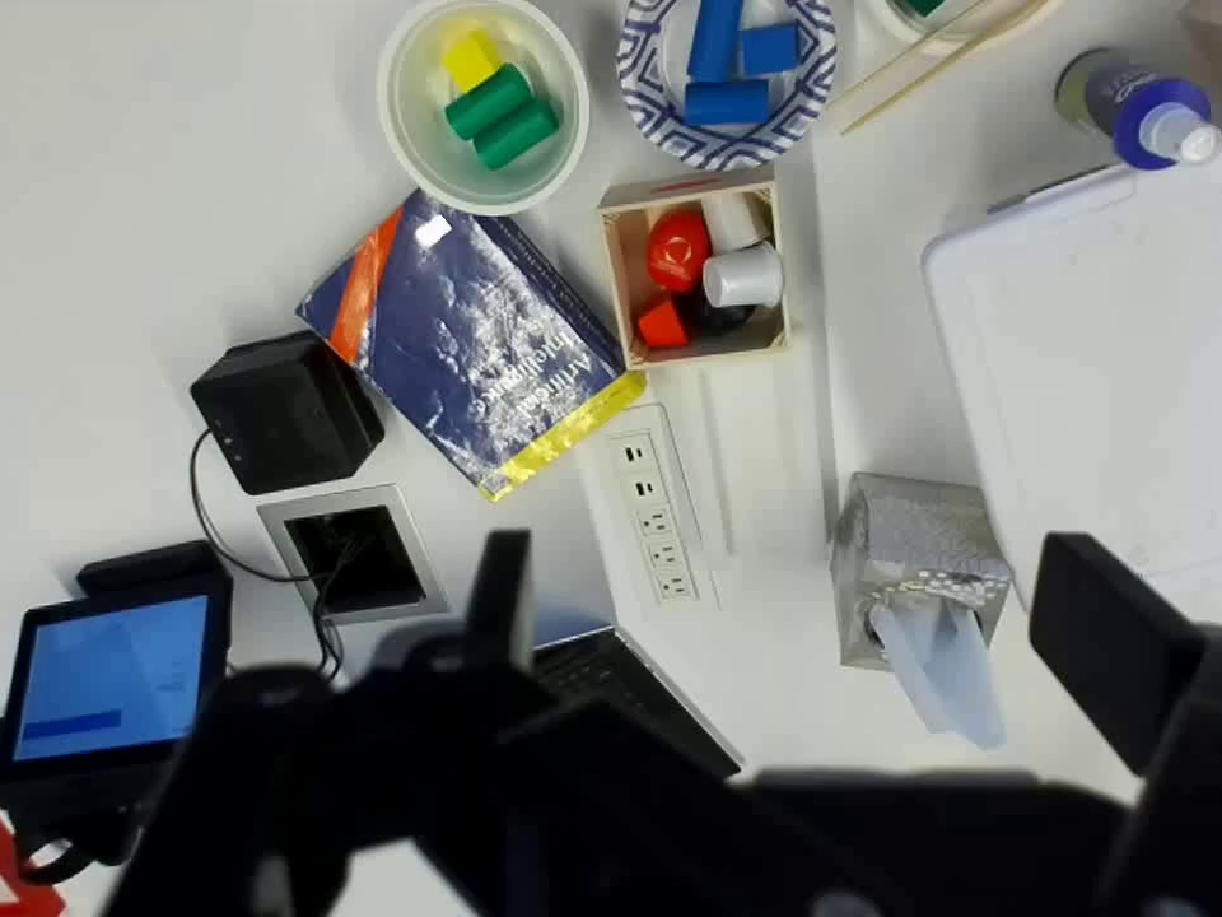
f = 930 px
Query: Give me the width of the blue book, please. Answer in centimetres. Number only.
Result: 24.4
